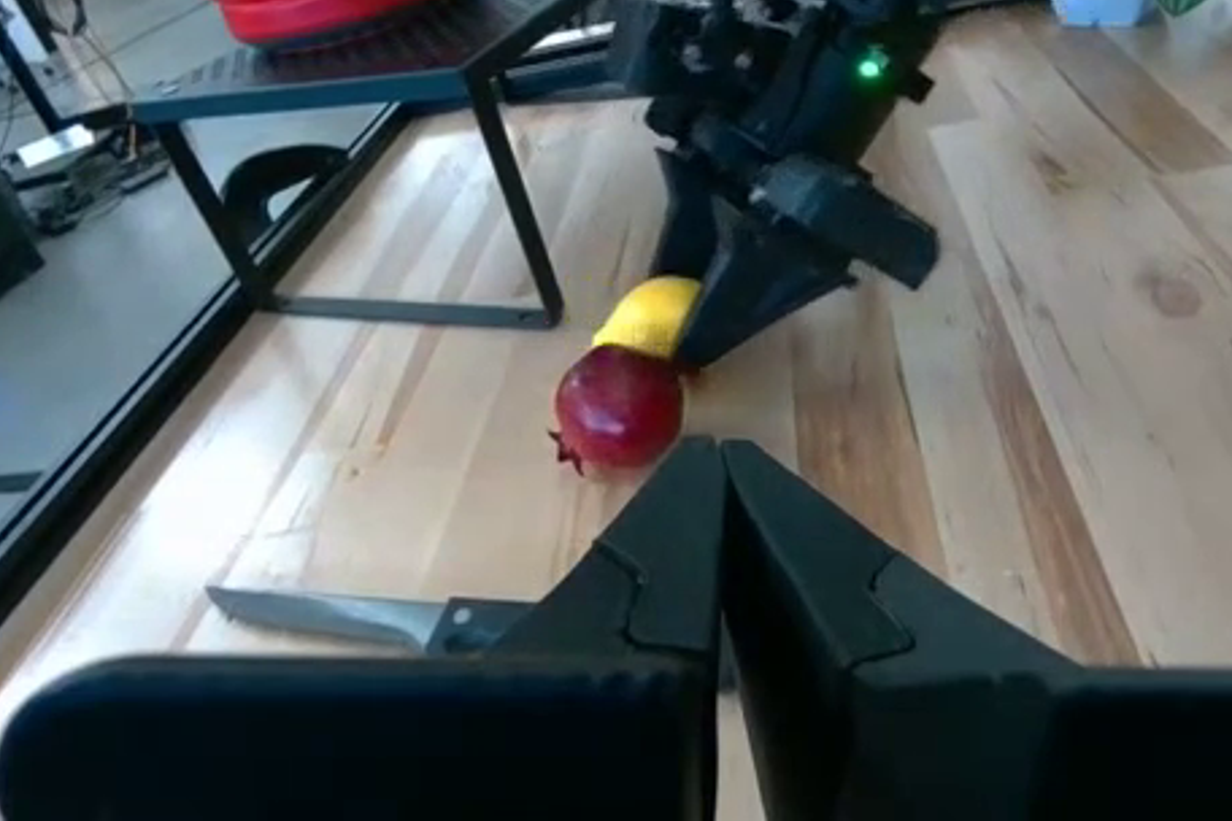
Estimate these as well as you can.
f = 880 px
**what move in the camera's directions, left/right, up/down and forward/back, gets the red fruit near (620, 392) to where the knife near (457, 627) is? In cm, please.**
5.2 centimeters to the left / 7.4 centimeters down / 3.5 centimeters back

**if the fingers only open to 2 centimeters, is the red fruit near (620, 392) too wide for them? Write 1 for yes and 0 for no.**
1

